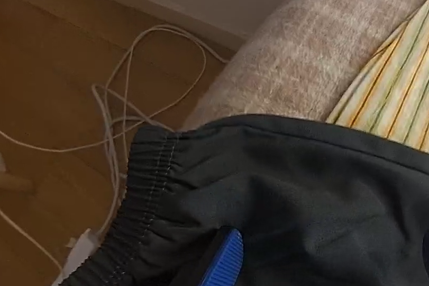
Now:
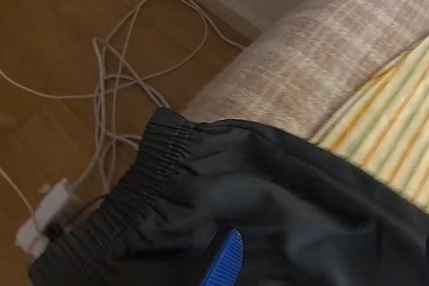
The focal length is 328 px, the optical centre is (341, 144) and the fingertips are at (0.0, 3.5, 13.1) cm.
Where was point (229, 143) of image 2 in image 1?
[220, 144]
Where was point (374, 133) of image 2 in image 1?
[389, 109]
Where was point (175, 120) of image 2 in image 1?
[160, 134]
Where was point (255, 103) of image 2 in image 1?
[252, 102]
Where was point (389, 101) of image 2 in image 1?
[398, 75]
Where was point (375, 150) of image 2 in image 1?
[393, 126]
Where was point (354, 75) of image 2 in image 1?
[354, 55]
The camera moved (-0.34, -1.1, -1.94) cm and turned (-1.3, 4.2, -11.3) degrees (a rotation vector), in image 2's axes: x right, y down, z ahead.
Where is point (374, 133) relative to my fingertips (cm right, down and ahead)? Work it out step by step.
Match in image 1: (389, 109)
Lens distortion: small
Corrected for the turn = (389, 109) rotated by (1.3, -4.2, 11.3) degrees = (371, 110)
Disparity in y = 110 - 133 = -23 px
Pixels from centre = 110 - 144 = -34 px
Depth = (focal length * move down - pixels from centre * move ahead) / disparity = (328 * (-1.1) - (-34) * (-1.94)) / (-23) = (-360.8 - 65.96) / (-23) = -426.76 / (-23) = 18.6 cm
Right of the camera = (x - centre x) * depth / focal length = (374 - 341) * 18.6 / 328 = 1.9 cm
Down from the camera = (y - centre y) * depth / focal length = (133 - 144) * 18.6 / 328 = -0.6 cm
From the fingertips = (right, down, depth) - fingertips = (1.9, -0.6, 18.6) - (0.0, 3.5, 13.1) = (1.9, -4.1, 5.5) cm
Between the fingers? no
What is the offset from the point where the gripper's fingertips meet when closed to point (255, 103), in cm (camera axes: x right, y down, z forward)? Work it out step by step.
Match in image 1: (252, 102)
Lens distortion: small
Corrected for the turn = (252, 102) rotated by (1.3, -4.2, 11.3) degrees = (236, 74)
Disparity in y = 74 - 103 = -29 px
Pixels from centre = 74 - 144 = -70 px
Depth = (focal length * move down - pixels from centre * move ahead) / disparity = (328 * (-1.1) - (-70) * (-1.94)) / (-29) = (-360.8 - 135.8) / (-29) = -496.6 / (-29) = 17.1 cm
Right of the camera = (x - centre x) * depth / focal length = (255 - 341) * 17.1 / 328 = -4.5 cm
Down from the camera = (y - centre y) * depth / focal length = (103 - 144) * 17.1 / 328 = -2.1 cm
From the fingertips = (right, down, depth) - fingertips = (-4.5, -2.1, 17.1) - (0.0, 3.5, 13.1) = (-4.5, -5.6, 4.0) cm
Between the fingers? no
